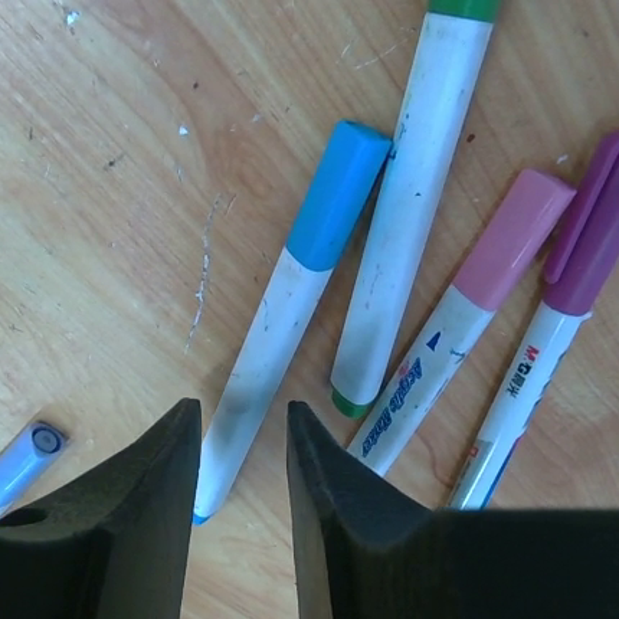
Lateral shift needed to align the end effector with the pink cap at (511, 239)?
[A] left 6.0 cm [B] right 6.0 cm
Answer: B
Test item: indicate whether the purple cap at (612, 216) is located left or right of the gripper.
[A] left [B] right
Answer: B
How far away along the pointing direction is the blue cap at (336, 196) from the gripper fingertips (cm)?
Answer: 1.7 cm
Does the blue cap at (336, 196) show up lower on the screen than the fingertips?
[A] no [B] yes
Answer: A
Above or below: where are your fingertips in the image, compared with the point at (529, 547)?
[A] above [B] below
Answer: A
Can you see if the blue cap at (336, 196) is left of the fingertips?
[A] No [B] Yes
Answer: A
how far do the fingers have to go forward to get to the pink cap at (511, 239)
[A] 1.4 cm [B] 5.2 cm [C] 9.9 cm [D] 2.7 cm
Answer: A
